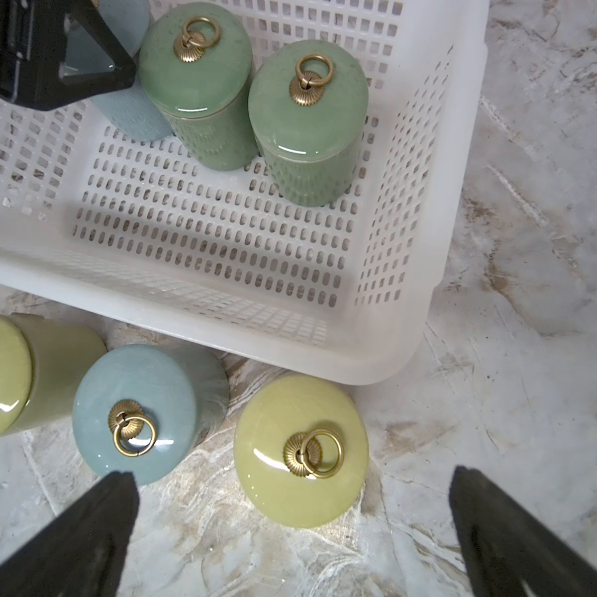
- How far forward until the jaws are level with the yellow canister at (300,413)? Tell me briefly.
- The yellow canister at (300,413): 8 cm.
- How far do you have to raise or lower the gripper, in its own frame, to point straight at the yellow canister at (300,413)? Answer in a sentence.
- Go 5 cm down.
